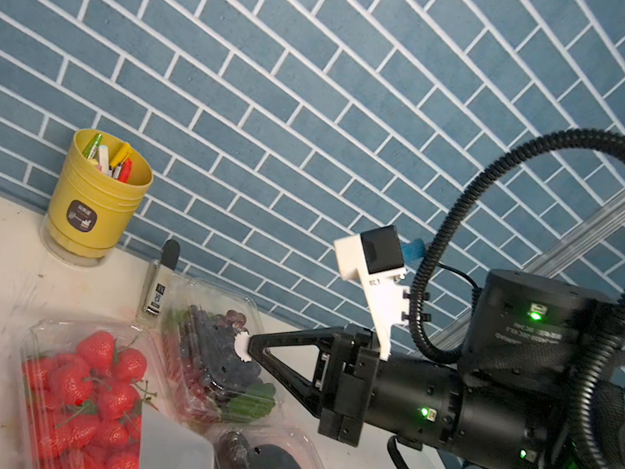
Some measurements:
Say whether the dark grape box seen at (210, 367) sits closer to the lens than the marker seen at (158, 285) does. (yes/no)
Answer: Yes
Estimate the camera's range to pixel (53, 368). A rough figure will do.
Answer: 0.31 metres or so.
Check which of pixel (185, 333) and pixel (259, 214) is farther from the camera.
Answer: Pixel (259, 214) lies farther out.
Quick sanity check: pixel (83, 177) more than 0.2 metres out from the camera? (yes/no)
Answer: Yes
